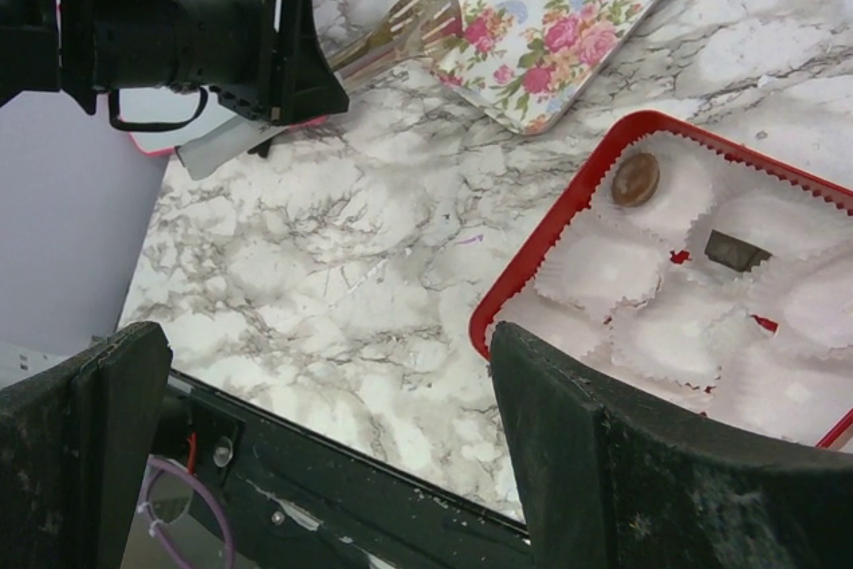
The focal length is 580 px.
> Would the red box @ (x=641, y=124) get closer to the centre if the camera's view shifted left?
no
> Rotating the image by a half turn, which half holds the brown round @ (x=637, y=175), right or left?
left
